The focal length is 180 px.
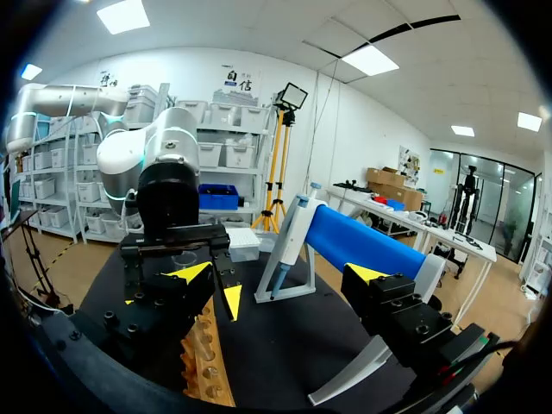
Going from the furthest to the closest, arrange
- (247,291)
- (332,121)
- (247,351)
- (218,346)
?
(332,121)
(247,291)
(247,351)
(218,346)

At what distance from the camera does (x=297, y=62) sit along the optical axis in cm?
211.7

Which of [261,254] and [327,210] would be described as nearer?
[327,210]

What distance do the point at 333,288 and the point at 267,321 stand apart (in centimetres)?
145.3

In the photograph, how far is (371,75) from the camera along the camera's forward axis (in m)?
1.973

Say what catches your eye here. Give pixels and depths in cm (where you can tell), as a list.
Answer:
- blue pipette (298, 226): 29.3 cm
- rack (203, 362)

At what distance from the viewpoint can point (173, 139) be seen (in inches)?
8.97

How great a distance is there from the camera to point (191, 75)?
1.734 m

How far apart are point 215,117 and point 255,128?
435mm

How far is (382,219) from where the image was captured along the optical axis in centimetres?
285.6

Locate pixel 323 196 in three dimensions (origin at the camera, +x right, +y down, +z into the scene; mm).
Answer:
(706, -90, 2909)

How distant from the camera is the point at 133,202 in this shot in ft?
0.603

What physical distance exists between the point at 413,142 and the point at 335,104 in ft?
9.074

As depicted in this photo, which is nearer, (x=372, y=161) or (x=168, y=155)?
(x=168, y=155)

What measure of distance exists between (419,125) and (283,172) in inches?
160.89

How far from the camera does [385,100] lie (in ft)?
8.966

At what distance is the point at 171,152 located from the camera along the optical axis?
211 millimetres

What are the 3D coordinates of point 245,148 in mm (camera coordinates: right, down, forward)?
(-329, -510, 1683)
